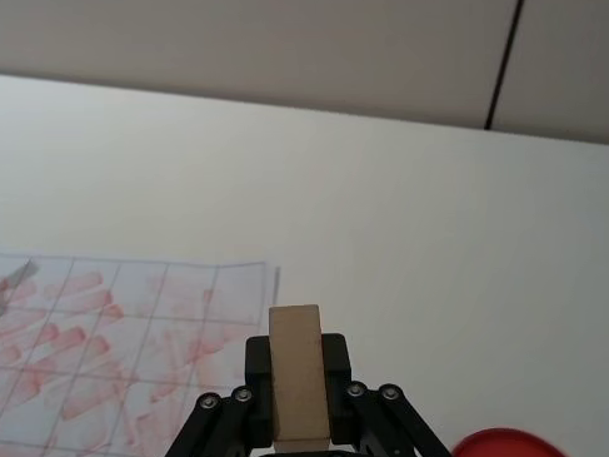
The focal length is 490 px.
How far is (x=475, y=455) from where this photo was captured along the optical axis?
0.231m

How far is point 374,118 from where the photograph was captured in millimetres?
387

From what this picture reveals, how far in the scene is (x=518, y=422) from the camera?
246 millimetres

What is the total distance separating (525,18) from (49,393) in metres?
0.377

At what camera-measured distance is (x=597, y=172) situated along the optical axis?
1.127 ft

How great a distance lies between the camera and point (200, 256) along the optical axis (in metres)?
0.312

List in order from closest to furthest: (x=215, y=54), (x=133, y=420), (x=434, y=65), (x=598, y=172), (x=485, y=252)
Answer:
(x=133, y=420) < (x=485, y=252) < (x=598, y=172) < (x=434, y=65) < (x=215, y=54)

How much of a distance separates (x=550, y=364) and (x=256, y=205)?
198 millimetres

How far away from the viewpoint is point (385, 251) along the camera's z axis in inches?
12.20

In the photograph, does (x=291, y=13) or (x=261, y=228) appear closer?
(x=261, y=228)

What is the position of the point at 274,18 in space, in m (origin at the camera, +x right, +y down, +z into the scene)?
(-0.024, -0.164, 0.379)

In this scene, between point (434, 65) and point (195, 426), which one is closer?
point (195, 426)

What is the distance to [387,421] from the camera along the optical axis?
0.444 ft

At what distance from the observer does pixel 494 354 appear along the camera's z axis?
26.7cm

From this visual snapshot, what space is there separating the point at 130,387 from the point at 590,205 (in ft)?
0.998

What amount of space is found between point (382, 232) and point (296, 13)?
18.4 cm

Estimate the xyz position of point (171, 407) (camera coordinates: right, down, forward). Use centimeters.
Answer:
(-6.9, 9.3, 25.3)

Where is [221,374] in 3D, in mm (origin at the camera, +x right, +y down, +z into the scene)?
(-45, 79, 263)

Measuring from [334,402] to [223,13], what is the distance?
1.101 feet

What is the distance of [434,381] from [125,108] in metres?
0.316

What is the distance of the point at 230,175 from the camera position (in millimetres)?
352

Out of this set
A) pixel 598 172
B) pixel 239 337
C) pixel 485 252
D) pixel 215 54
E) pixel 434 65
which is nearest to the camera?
pixel 239 337

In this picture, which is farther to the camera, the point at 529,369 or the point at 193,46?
the point at 193,46
